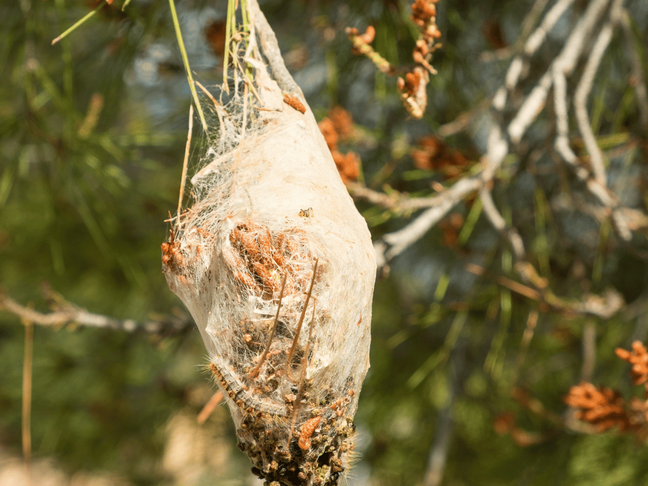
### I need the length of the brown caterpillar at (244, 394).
0.028 m.

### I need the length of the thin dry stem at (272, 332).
0.034 m.

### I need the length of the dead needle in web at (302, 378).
0.045 m.

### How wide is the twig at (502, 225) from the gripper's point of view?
0.006 m.

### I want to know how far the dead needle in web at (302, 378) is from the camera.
0.193 m.

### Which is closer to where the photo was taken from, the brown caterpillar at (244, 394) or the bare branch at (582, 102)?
The brown caterpillar.

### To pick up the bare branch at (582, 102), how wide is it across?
0.006 m.

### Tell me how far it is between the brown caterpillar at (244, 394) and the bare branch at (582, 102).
0.207 m.

